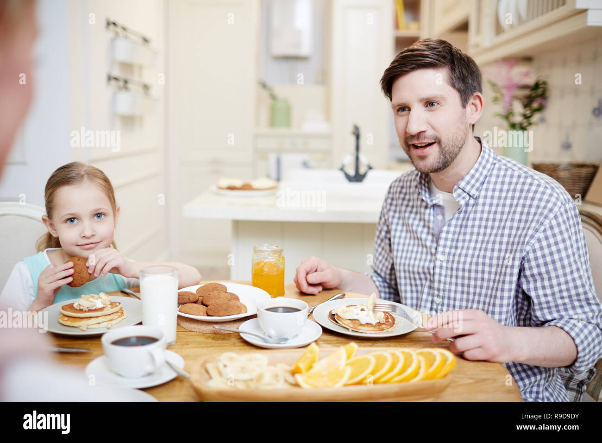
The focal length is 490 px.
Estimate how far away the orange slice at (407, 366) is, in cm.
71.8
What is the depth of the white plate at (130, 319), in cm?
96.1
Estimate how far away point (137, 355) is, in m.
0.692
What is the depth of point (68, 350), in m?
0.795
